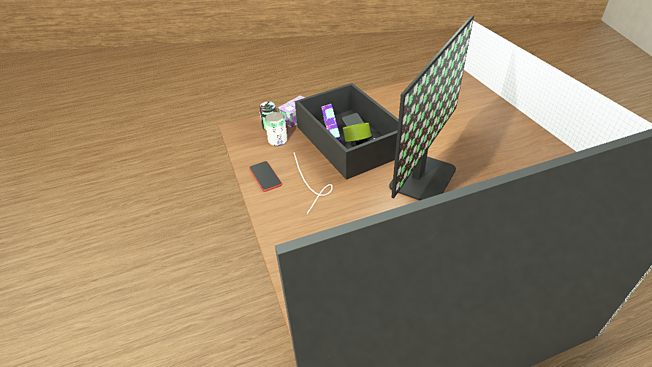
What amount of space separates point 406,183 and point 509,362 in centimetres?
72.8

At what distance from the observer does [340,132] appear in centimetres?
167.2

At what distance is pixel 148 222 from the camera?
2.249m

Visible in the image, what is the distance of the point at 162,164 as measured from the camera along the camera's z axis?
8.581ft

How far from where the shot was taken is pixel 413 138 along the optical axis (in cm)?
116.9

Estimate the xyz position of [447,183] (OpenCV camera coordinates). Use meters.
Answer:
(0.407, -0.001, 1.422)

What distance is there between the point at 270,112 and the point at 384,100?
1.695 ft

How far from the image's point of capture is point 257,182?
1467 millimetres

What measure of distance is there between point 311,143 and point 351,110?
0.273m

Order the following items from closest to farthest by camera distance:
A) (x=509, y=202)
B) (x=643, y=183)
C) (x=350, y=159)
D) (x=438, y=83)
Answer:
(x=509, y=202), (x=643, y=183), (x=438, y=83), (x=350, y=159)

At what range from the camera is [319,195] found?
4.622 ft

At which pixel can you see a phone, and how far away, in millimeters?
(265, 176), 1483 millimeters

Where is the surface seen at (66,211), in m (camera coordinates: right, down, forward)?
(-1.423, 0.154, 2.334)

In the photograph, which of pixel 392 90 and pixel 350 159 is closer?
pixel 350 159

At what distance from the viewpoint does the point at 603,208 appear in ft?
3.249

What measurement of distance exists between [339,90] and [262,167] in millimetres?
462

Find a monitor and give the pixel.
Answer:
(427, 120)

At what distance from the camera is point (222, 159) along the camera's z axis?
262.6cm

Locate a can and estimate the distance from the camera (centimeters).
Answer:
(275, 129), 157.1 centimeters
